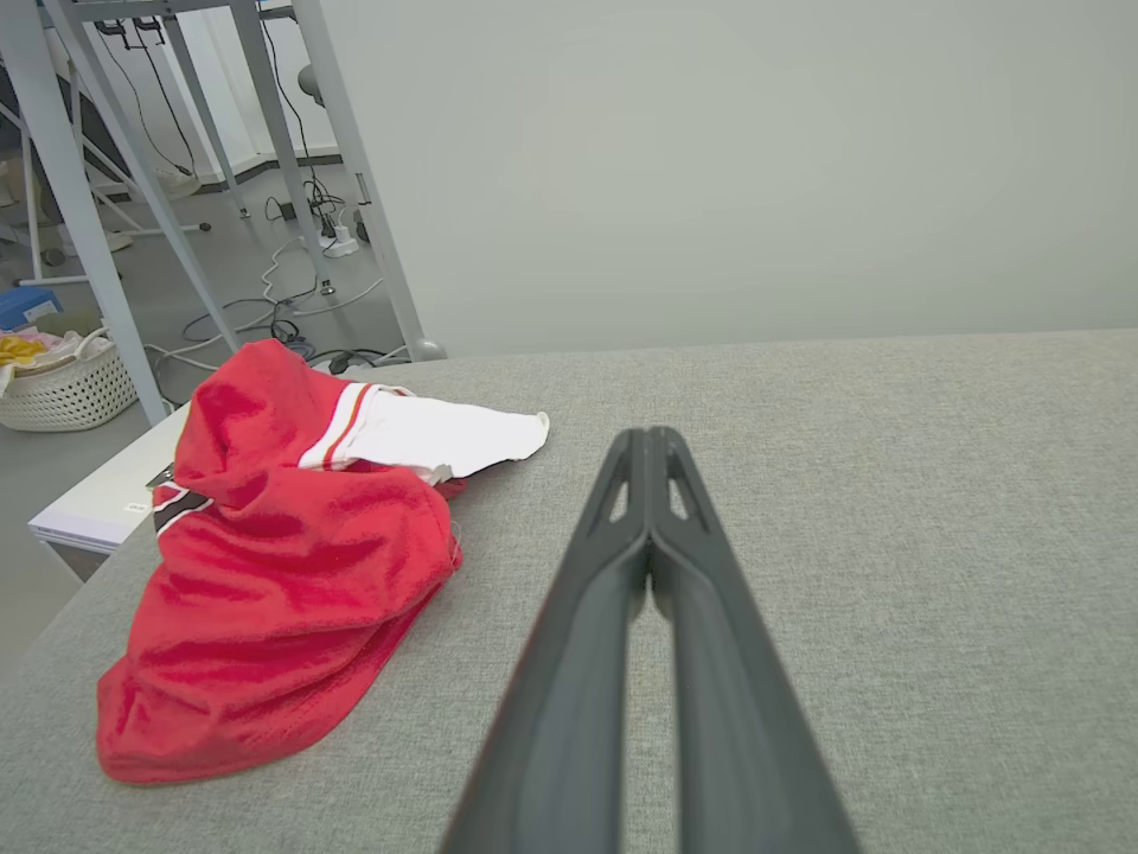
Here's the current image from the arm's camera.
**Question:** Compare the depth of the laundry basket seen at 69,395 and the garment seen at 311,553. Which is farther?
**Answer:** The laundry basket.

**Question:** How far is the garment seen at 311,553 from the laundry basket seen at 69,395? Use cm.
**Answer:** About 120.4 centimetres.

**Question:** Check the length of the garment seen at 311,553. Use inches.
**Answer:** About 7.5 inches.

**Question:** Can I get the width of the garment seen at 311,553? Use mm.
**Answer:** About 110 millimetres.

